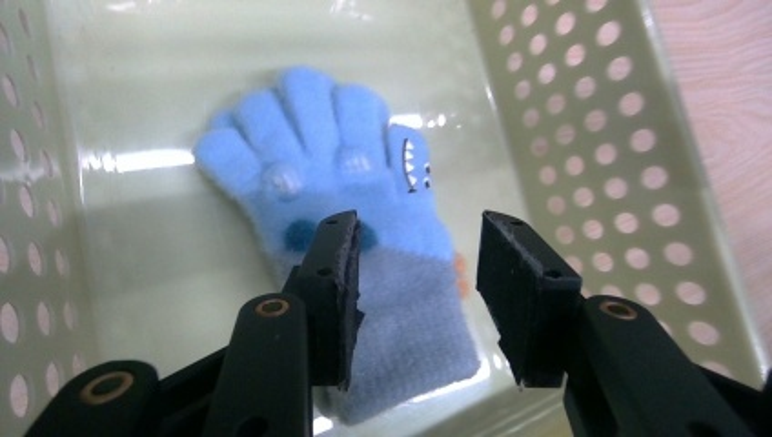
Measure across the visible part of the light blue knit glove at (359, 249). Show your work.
Real span ≈ 12.8 cm
Edges: (277, 84), (430, 391)
Apparent span = √((430 − 277)² + (391 − 84)²) = 343 px
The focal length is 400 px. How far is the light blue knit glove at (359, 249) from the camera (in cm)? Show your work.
Depth = focal length × real span / apparent span = 400 × 12.8 / 343 = 14.9 cm
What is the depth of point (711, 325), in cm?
14.2
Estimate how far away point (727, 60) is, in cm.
32.4
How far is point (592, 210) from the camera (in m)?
0.175
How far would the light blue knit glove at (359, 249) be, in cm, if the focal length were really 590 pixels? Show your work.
Depth = focal length × real span / apparent span = 590 × 12.8 / 343 = 22.0 cm
